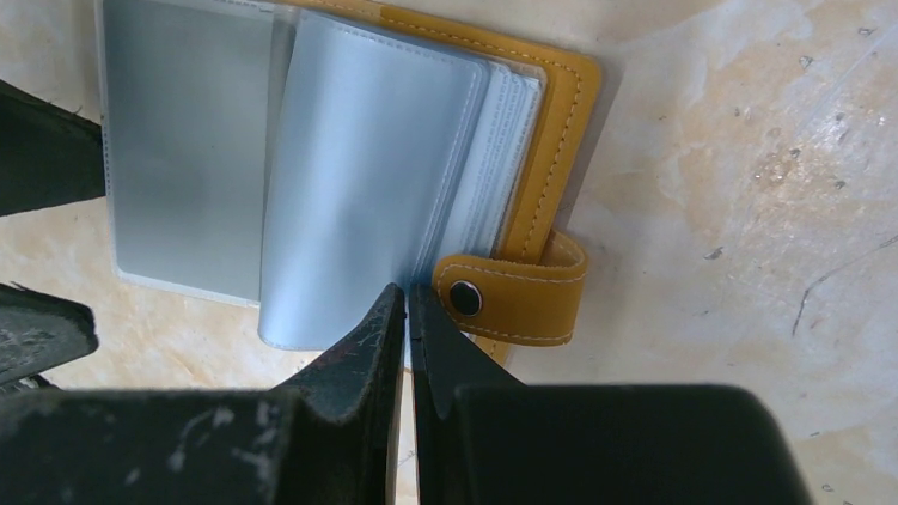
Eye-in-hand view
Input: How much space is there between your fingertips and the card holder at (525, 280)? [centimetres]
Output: 3.7 cm, roughly.
